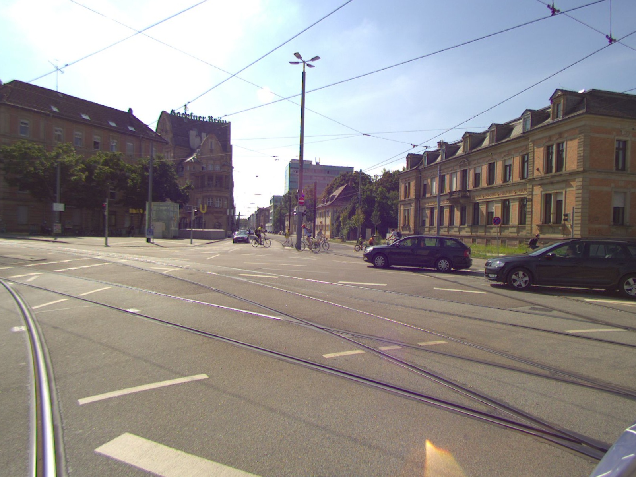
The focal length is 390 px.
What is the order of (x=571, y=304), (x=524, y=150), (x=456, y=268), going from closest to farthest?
1. (x=571, y=304)
2. (x=456, y=268)
3. (x=524, y=150)

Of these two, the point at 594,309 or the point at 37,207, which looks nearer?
the point at 594,309

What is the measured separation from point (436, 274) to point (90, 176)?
175 feet

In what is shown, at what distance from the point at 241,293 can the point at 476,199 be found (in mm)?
42251

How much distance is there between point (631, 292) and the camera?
10193 mm

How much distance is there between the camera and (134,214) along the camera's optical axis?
64182 millimetres

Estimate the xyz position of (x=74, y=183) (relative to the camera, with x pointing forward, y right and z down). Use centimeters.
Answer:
(4762, -2928, -633)

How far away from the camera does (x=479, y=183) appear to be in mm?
46121

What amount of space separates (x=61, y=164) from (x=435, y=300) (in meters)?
48.0

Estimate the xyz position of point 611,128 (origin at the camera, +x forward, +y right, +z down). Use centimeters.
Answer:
(3087, 2322, -833)

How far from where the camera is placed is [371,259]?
1680 cm

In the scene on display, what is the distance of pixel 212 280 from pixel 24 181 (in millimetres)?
46472

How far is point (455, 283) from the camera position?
38.0 ft

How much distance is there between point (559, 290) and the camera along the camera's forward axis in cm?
1066

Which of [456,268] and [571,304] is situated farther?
[456,268]

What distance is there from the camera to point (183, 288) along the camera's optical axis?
31.7ft

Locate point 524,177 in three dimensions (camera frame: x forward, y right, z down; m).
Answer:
(38.07, 20.05, -5.67)

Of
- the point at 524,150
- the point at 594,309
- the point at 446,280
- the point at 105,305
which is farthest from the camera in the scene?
the point at 524,150

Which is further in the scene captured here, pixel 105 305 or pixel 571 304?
pixel 571 304

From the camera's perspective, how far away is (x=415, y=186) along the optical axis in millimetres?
59661

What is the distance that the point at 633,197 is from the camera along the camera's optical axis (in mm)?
31438

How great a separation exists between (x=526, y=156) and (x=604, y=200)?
30.2 feet

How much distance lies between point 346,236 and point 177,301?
56302mm
